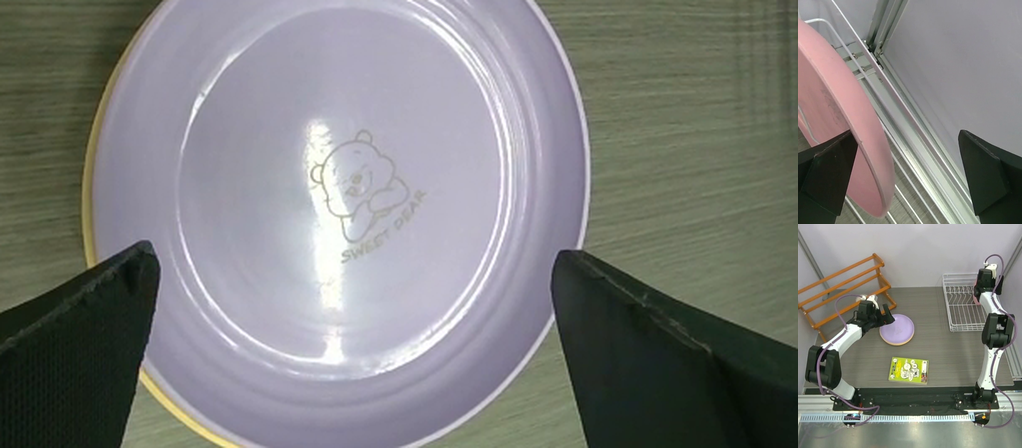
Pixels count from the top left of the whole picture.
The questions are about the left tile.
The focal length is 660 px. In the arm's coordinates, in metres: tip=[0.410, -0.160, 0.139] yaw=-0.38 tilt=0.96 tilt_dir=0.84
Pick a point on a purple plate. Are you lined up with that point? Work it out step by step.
Purple plate: at (358, 173)
Where the gripper would land if lowered straight down: (245, 226)
Offset right in the picture ≈ 0.044 m
Offset up in the picture ≈ 0.019 m
Picture right, in the arm's axes = (cos(yaw), sin(yaw)) = (cos(-0.38), sin(-0.38)) = (0.929, -0.371)
Picture up, in the arm's axes = (-sin(yaw), cos(yaw)) = (0.371, 0.929)
Move = offset right × picture right + offset up × picture up = 0.044 × (0.929, -0.371) + 0.019 × (0.371, 0.929) = (0.048, 0.001) m
Target = tip + move = (0.410, -0.160) + (0.048, 0.001) = (0.458, -0.159) m
Length of the move = √(0.048² + 0.001²) = 0.048 m
Lined up (within 0.02 m)? 0.048 ≥ 0.02, so no
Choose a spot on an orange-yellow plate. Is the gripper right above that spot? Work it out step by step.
Orange-yellow plate: at (88, 183)
Where the gripper would land if lowered straight down: (245, 226)
Offset right in the picture ≈ -0.053 m
Offset up in the picture ≈ 0.015 m
Picture right, in the arm's axes = (cos(yaw), sin(yaw)) = (cos(-0.38), sin(-0.38)) = (0.929, -0.371)
Picture up, in the arm's axes = (-sin(yaw), cos(yaw)) = (0.371, 0.929)
Move = offset right × picture right + offset up × picture up = -0.053 × (0.929, -0.371) + 0.015 × (0.371, 0.929) = (-0.044, 0.034) m
Target = tip + move = (0.410, -0.160) + (-0.044, 0.034) = (0.366, -0.126) m
Length of the move = √((-0.044)² + 0.034²) = 0.056 m
Lined up (within 0.02 m)? 0.056 ≥ 0.02, so no
